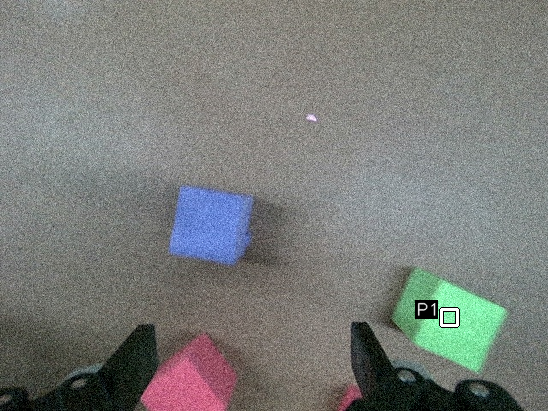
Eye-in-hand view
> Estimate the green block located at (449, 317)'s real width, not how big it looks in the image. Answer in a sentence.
The green block located at (449, 317) is approximately 6.0 centimeters in width.
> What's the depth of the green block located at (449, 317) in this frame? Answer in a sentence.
The green block located at (449, 317) sits 28.0 centimeters from the camera.
